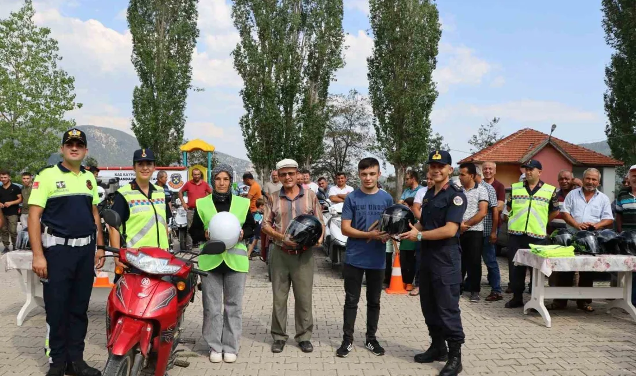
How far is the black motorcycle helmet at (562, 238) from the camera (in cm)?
613.7
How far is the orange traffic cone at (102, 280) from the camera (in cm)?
568.8
